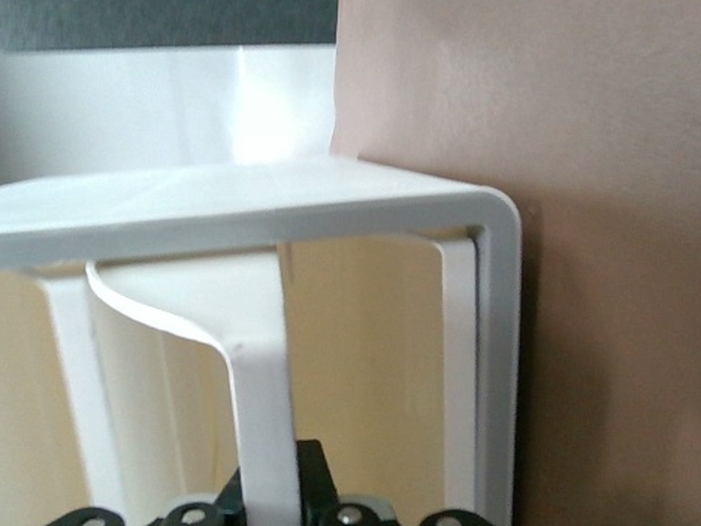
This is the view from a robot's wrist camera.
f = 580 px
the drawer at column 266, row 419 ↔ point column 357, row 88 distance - 42.1 cm
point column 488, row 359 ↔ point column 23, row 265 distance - 16.2 cm
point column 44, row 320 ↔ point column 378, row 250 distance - 13.2 cm
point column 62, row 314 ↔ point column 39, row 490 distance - 13.2 cm
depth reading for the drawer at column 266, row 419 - 12.7 cm
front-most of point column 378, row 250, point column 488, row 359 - Point column 488, row 359
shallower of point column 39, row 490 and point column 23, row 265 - Point column 23, row 265
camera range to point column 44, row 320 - 20.1 cm
